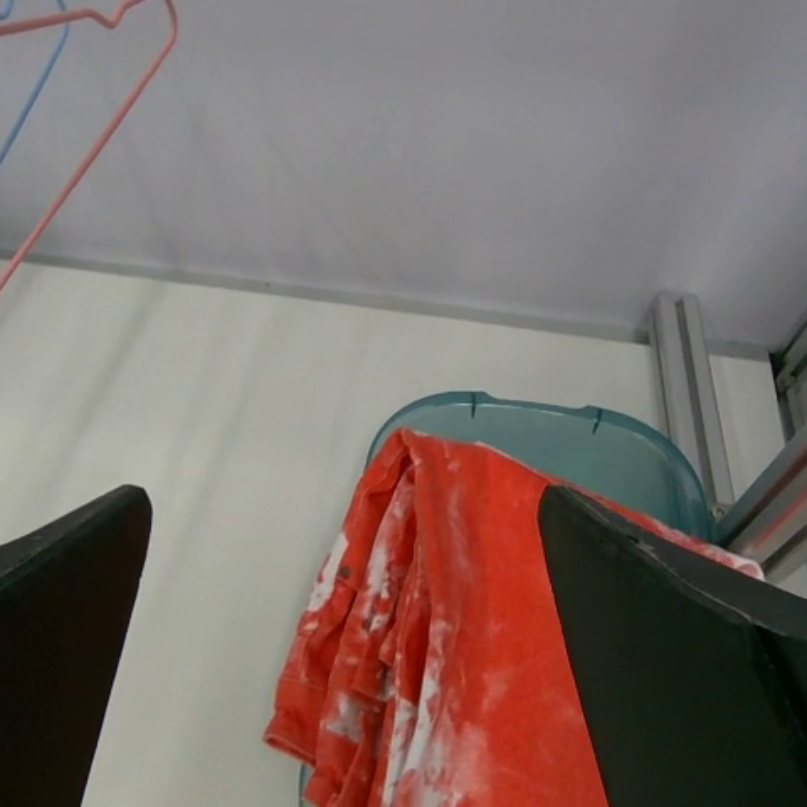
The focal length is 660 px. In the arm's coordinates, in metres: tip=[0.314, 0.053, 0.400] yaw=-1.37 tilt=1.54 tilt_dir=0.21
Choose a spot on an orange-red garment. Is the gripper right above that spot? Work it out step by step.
Orange-red garment: at (429, 693)
Going straight down, the gripper lands at: (364, 751)
Error right in the image ~ 0.034 m
Error up in the image ~ 0.015 m
Image right, in the arm's axes = (cos(yaw), sin(yaw)) = (cos(-1.37), sin(-1.37)) = (0.199, -0.980)
Image up, in the arm's axes = (-sin(yaw), cos(yaw)) = (0.980, 0.199)
Move = error right * image right + error up * image up = 0.034 * (0.199, -0.980) + 0.015 * (0.980, 0.199) = (0.021, -0.030) m
New position = tip + move = (0.314, 0.053) + (0.021, -0.030) = (0.335, 0.023) m
Length of the move = sqrt(0.021**2 + (-0.030)**2) = 0.037 m
Lined up (within 0.02 m)? 0.037 >= 0.02, so no
